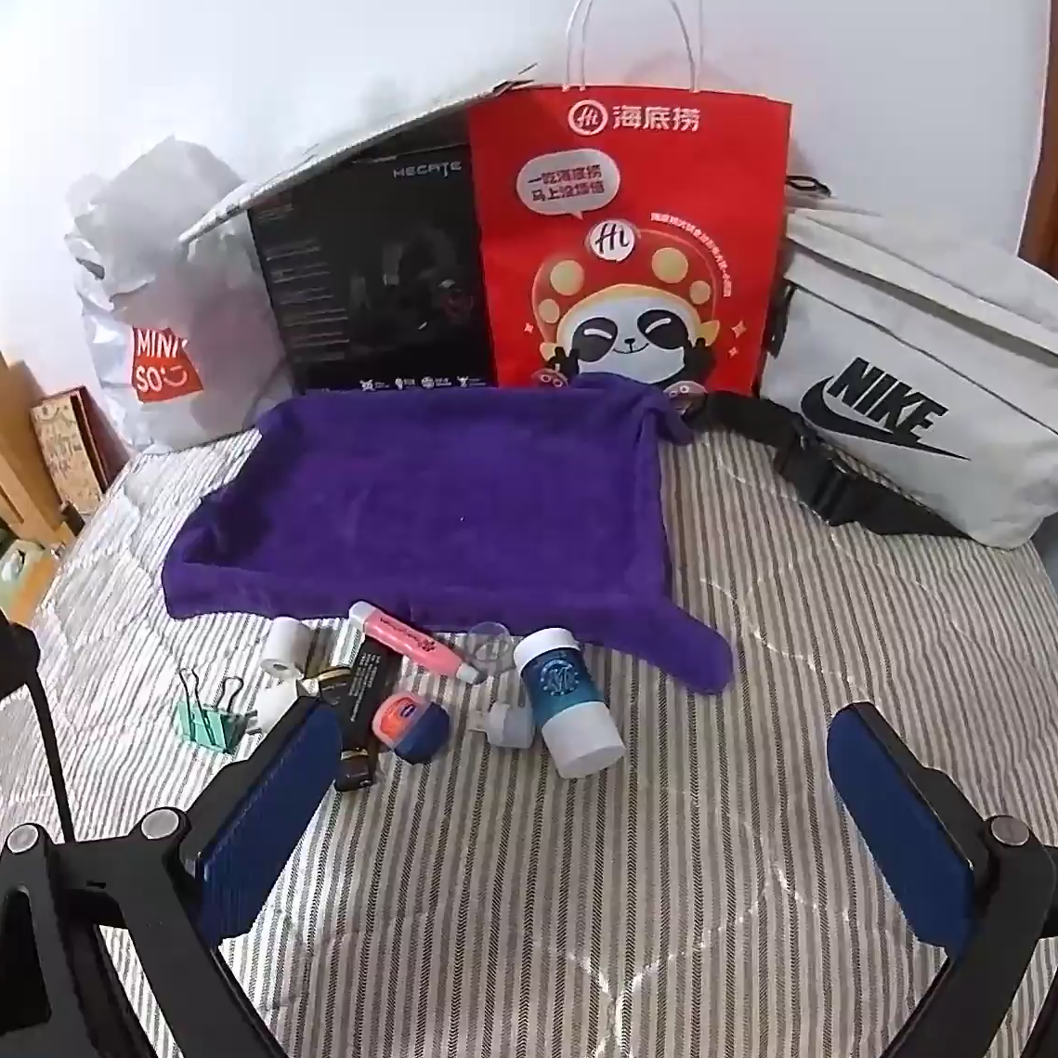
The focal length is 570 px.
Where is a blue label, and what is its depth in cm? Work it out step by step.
Location: (555, 677)
Edge pixels: (530, 695), (588, 672)
Size in pixels = √((588 − 530)² + (695 − 672)²) = 62 px
True size ≈ 3.2 cm
Depth = focal length × true size / size in pixels = 570 × 3.2 / 62 = 29.4 cm
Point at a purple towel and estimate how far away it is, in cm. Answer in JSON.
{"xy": [452, 509], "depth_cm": 41.2}
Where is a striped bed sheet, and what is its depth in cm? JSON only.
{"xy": [679, 929], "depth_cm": 22.2}
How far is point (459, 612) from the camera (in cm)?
32.8
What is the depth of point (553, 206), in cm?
37.2
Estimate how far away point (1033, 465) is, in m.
0.309
